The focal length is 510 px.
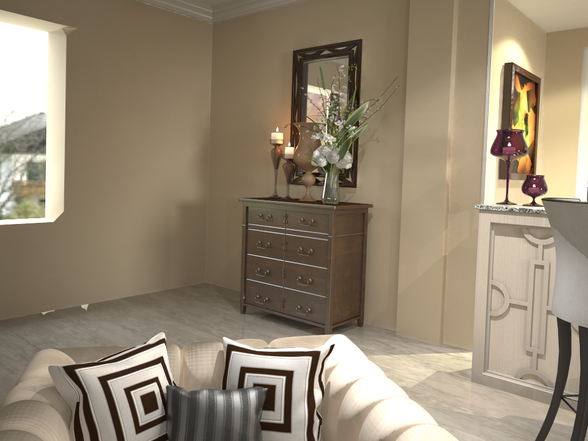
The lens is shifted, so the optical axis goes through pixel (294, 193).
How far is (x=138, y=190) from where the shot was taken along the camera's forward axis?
3.94m

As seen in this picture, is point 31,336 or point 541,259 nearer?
point 541,259

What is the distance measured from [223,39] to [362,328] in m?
2.62

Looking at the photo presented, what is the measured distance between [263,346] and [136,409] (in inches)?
15.0

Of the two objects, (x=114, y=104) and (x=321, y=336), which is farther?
(x=114, y=104)

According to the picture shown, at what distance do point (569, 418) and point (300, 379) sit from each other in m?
1.62

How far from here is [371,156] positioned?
11.1ft

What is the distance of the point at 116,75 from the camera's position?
3.75 m

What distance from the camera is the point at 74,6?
3487 millimetres

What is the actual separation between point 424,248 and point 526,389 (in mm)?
968

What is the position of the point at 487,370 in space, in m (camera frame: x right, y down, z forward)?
(0.94, 0.86, 2.47)

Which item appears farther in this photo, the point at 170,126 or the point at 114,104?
the point at 170,126

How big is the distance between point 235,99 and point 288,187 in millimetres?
1080

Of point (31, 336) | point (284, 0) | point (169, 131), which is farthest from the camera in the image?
point (169, 131)

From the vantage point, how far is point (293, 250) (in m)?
3.25

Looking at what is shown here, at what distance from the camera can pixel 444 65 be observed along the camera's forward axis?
2984mm

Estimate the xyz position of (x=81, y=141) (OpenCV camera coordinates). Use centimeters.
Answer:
(-149, -36, 358)

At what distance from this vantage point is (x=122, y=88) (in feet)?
12.4

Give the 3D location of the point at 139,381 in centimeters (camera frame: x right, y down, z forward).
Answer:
(-32, 39, 106)

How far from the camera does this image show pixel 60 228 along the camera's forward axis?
349cm

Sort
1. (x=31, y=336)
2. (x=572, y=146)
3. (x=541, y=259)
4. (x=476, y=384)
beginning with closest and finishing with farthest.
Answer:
(x=541, y=259)
(x=476, y=384)
(x=31, y=336)
(x=572, y=146)

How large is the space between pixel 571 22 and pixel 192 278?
11.4ft

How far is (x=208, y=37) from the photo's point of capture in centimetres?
438
